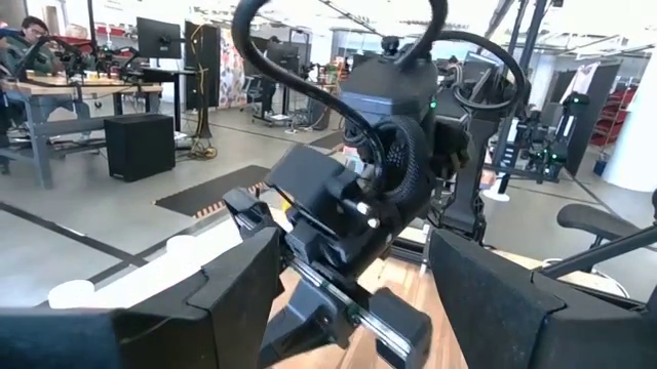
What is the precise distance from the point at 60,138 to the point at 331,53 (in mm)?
3716

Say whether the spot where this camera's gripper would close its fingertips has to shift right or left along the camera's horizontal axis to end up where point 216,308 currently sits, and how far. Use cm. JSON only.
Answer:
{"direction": "left", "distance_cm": 3.0}

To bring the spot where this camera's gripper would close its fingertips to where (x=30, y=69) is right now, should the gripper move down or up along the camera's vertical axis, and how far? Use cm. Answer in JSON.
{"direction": "up", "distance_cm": 100.3}

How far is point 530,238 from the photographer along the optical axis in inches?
111.45

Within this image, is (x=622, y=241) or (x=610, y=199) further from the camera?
(x=610, y=199)

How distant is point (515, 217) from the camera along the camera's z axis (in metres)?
3.249

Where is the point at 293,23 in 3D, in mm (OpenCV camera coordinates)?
(-598, -2624, 5280)

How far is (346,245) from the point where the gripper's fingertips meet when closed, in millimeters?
102

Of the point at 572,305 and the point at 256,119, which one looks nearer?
the point at 572,305

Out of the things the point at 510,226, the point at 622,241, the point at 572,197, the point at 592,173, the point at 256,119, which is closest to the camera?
the point at 622,241

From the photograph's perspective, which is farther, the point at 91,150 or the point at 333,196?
the point at 91,150

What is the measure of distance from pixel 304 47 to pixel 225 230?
5.412 m

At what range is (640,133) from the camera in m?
4.151

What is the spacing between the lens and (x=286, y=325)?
210 millimetres

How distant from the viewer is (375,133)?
20.0 centimetres

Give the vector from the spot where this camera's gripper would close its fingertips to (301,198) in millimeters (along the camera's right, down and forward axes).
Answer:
(-27, -13, 79)

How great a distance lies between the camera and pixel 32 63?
9.025ft

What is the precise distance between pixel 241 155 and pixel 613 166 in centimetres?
496.3

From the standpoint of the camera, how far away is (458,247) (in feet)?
0.296

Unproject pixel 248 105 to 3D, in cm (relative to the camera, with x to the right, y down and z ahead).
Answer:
(-165.8, -167.2, 674.6)

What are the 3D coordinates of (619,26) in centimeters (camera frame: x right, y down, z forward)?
(362.6, -202.5, 413.5)

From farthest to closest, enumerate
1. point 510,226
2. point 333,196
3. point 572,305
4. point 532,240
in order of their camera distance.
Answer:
point 510,226 > point 532,240 > point 333,196 > point 572,305

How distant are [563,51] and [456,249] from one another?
18.265 feet

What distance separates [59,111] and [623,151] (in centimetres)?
645.7

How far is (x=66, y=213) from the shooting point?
2.426 m

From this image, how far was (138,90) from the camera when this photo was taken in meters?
3.471

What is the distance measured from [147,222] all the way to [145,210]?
23.5cm
